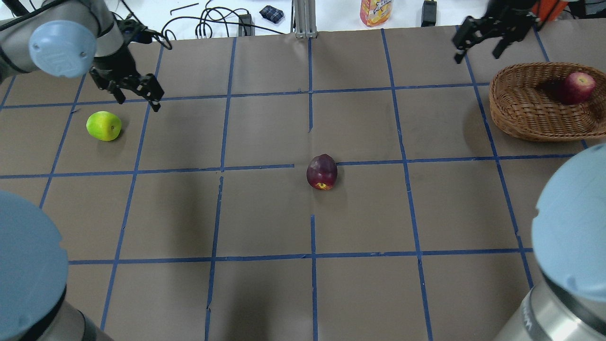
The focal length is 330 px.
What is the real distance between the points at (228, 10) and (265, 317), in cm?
108.6
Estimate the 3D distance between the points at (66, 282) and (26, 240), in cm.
4.8
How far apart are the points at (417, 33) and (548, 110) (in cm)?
43.6
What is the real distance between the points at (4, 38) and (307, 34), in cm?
76.4
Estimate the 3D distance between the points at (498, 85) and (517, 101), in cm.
8.0
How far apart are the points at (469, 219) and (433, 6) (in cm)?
79.6
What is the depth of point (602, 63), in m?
0.96
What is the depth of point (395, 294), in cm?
74.2
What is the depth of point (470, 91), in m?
0.95
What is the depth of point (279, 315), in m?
0.74
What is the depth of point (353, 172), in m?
0.87
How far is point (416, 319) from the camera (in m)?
0.72
